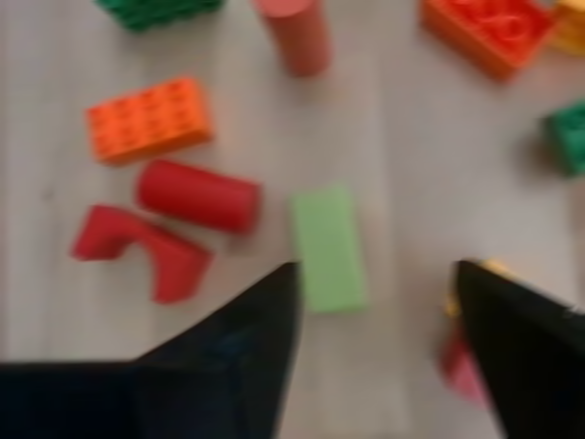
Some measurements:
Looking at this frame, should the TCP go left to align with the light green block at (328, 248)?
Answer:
yes
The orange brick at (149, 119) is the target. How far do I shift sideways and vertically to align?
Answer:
Approximately 0.113 m to the left and 0.032 m up.
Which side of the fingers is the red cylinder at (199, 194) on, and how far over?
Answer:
Roughly 0.081 m to the left.
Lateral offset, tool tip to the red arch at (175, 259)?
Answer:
Something like 0.092 m to the left.
